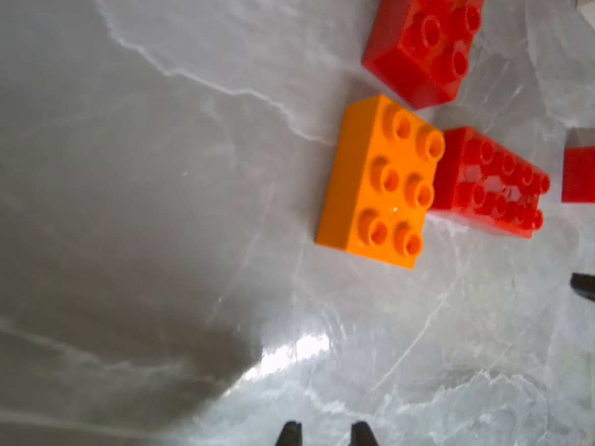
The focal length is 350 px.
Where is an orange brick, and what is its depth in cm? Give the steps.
Position in the image: (389, 150)
Endpoints: (333, 167), (433, 190)
Size in the image = √((433 - 333)² + (190 - 167)²) = 103 px
Physical size ≈ 3.6 cm
Distance = focal length × physical size / size in the image = 350 × 3.6 / 103 = 12.2 cm
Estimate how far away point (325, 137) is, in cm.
12.1
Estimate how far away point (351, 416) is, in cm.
14.3
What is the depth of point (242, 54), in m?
0.102
